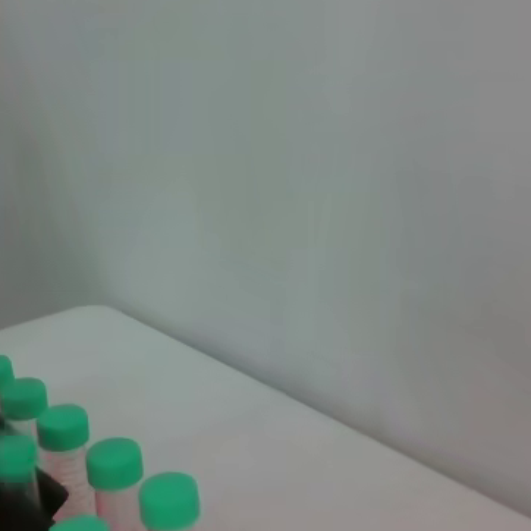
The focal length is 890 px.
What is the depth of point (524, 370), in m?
0.429
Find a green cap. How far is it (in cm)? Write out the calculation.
Position in the image: (170, 509)
Opposite edges: (140, 502), (198, 502)
Size in the image = 198 - 140 = 58 px
True size ≈ 1.9 cm
Depth = focal length · true size / size in the image = 890 · 1.9 / 58 = 29.2 cm
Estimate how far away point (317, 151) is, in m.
0.506
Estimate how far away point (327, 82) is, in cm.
48.8
